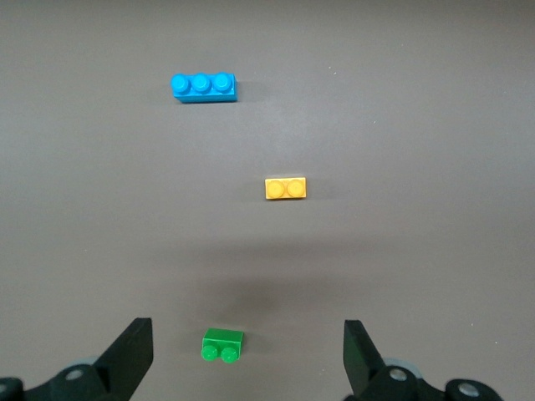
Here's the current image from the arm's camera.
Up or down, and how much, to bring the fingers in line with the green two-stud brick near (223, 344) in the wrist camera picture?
Down: 198 mm
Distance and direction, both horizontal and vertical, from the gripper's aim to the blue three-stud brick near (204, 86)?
Left: 88 mm / up: 209 mm
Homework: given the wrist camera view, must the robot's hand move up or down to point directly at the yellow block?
Up
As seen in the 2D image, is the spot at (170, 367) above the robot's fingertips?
No
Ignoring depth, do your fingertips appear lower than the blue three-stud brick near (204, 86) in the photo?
Yes
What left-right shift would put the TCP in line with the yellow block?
Right: 34 mm
